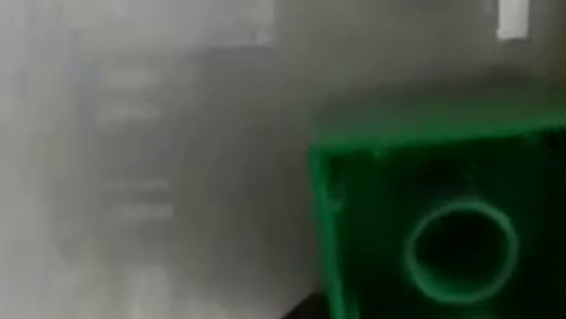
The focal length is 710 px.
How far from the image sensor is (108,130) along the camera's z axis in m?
0.100

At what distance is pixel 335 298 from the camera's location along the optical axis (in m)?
0.079

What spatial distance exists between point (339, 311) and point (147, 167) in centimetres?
3.6

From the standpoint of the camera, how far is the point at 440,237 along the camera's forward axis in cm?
8.3

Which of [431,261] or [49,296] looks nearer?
[431,261]

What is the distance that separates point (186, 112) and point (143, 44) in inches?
0.40

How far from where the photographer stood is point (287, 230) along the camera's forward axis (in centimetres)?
10.2

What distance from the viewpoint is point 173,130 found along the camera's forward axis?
9.9 cm

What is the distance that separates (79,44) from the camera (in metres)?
0.097

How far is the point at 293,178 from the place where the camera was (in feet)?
0.328

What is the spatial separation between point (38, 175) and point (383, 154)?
5.0 cm

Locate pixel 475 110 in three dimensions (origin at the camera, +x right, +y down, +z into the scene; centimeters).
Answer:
(2.2, -0.6, 7.9)

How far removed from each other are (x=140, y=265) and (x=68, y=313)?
0.046 ft

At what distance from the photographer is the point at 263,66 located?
9.6 cm

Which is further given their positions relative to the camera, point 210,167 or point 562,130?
point 210,167

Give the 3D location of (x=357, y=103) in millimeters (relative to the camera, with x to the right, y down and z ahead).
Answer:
(10, -7, 95)

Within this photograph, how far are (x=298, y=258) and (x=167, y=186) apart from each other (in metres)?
0.021

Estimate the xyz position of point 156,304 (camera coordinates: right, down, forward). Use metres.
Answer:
(-0.018, 0.022, 0.107)

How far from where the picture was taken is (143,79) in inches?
3.84

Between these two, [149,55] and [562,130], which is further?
[149,55]
